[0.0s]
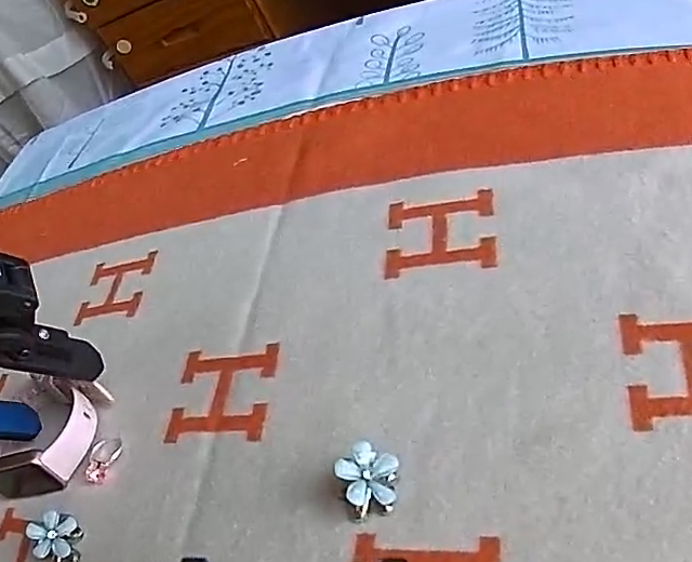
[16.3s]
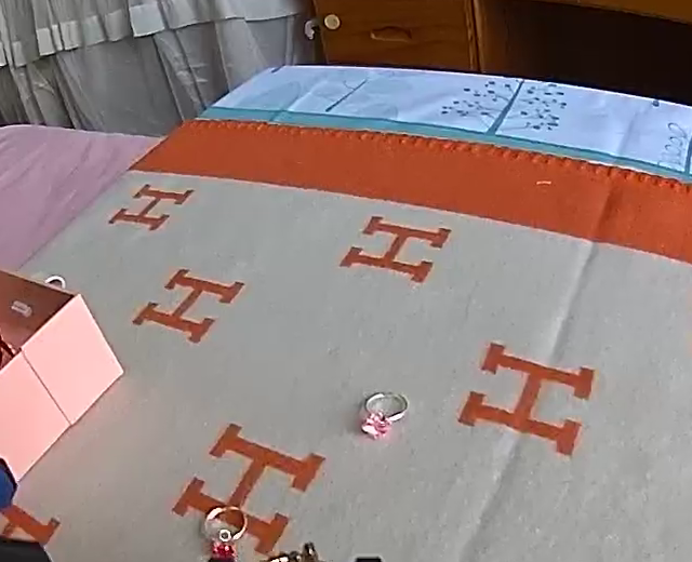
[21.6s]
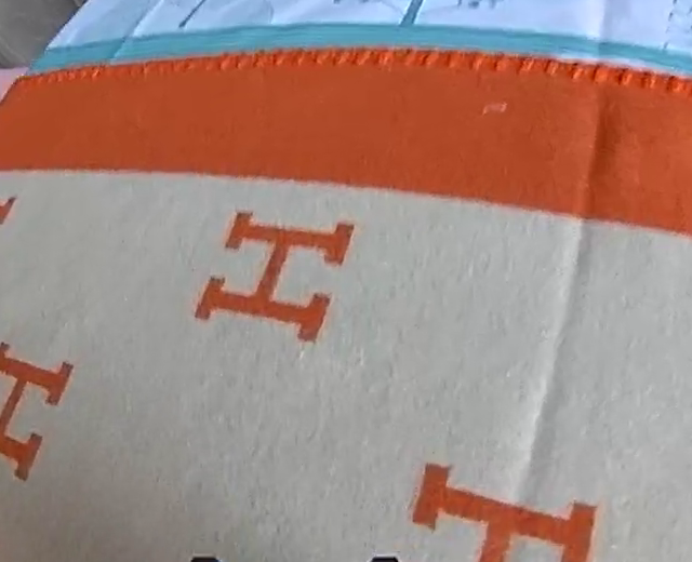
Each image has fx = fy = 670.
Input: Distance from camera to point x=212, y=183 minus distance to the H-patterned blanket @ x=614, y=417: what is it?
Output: 0.090 m
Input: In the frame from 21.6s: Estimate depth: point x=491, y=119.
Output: 0.228 m
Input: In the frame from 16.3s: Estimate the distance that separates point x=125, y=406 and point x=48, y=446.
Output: 0.040 m
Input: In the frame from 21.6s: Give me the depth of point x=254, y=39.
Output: 0.299 m
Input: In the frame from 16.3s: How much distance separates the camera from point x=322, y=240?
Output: 0.348 m
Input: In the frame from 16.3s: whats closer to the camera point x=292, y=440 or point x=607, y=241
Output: point x=292, y=440
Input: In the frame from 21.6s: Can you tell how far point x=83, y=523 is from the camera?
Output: 0.180 m
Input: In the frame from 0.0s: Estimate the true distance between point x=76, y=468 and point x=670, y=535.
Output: 0.231 m
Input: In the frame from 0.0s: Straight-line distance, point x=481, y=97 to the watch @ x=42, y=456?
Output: 0.263 m
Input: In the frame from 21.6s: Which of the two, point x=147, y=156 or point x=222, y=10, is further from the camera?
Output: point x=222, y=10
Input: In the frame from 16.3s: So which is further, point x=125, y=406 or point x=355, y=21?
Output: point x=355, y=21
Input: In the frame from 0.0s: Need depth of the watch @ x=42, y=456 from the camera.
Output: 0.242 m
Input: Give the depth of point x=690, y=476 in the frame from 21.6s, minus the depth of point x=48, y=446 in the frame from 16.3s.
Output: -0.121 m
